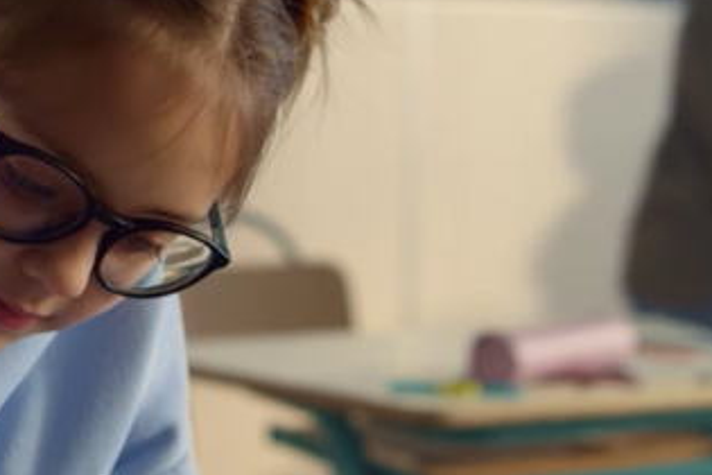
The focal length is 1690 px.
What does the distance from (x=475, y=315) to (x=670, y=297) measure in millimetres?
1028

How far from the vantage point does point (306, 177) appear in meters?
3.37

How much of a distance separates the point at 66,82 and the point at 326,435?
4.30 feet

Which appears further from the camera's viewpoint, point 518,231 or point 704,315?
point 518,231

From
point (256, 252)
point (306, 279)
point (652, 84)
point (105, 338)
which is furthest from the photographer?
point (652, 84)

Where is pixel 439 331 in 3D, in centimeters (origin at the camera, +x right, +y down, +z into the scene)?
(12, 13, 235)

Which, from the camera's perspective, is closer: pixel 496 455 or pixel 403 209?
pixel 496 455

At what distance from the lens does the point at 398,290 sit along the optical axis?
3.55 metres

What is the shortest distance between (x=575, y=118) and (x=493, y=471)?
6.45ft

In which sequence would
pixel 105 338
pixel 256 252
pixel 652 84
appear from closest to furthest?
1. pixel 105 338
2. pixel 256 252
3. pixel 652 84

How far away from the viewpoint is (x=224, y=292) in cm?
240

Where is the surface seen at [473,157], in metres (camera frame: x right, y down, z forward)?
(0.25, -0.17, 3.65)

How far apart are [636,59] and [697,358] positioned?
1.85 meters

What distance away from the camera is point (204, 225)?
777mm

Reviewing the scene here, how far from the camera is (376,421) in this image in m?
1.95

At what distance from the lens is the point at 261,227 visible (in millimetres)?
2976

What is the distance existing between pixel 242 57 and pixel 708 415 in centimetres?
134

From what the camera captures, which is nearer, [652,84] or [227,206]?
[227,206]

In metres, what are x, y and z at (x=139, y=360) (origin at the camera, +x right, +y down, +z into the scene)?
(-0.11, 0.06, 0.87)

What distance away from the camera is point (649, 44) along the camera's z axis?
3911 mm

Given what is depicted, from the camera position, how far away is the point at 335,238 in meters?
3.44

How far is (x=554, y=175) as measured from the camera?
3.77 metres

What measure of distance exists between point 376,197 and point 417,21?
1.23 feet
